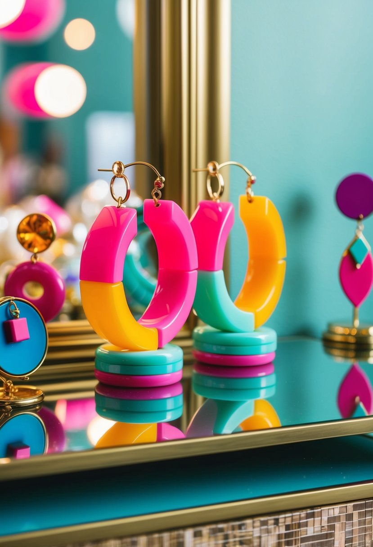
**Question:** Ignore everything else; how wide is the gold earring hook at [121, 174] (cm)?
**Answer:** 2.2cm

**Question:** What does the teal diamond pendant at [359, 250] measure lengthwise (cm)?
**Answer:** 1.4cm

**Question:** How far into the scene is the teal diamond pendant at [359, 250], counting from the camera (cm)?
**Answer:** 42.9cm

